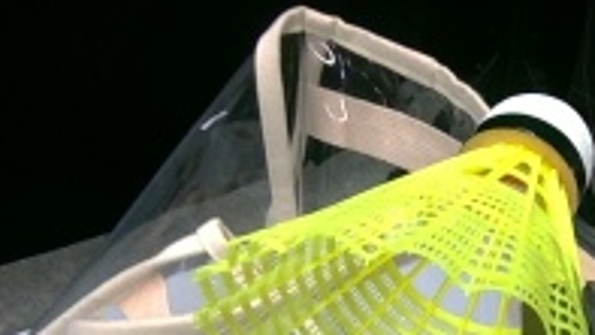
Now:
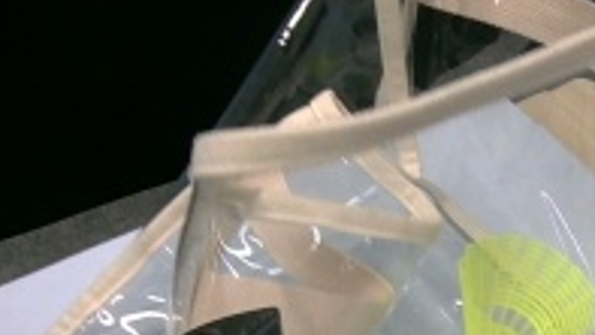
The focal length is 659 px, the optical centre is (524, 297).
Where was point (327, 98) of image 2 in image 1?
[214, 226]
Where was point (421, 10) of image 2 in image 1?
[310, 141]
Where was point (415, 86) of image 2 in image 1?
[303, 208]
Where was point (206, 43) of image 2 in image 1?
[99, 115]
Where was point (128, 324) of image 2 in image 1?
out of view
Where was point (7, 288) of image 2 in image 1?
out of view
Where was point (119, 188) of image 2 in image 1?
out of view
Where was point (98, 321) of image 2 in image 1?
out of view
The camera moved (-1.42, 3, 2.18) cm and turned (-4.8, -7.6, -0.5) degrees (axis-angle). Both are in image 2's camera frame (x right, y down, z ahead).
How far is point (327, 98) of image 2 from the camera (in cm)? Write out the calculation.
Same point in image 1: (214, 226)
Lens distortion: small
With the camera's turn undone = (214, 226) rotated by (4.8, 7.6, 0.5) degrees = (313, 172)
Parallax in y = 172 - 98 = 74 px
Pixels from centre = 172 - 297 = -125 px
Depth = (focal length · move down - pixels from centre · move ahead) / parallax = (659 · 3 - (-125) · 2.18) / 74 = (1977 - (-272.5)) / 74 = 2249.5 / 74 = 30.4 cm
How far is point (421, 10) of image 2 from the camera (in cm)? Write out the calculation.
Same point in image 1: (310, 141)
Lens distortion: small
With the camera's turn undone = (310, 141) rotated by (4.8, 7.6, 0.5) degrees = (401, 86)
Parallax in y = 86 - 10 = 76 px
Pixels from centre = 86 - 297 = -211 px
Depth = (focal length · move down - pixels from centre · move ahead) / parallax = (659 · 3 - (-211) · 2.18) / 76 = (1977 - (-459.98)) / 76 = 2436.98 / 76 = 32.1 cm
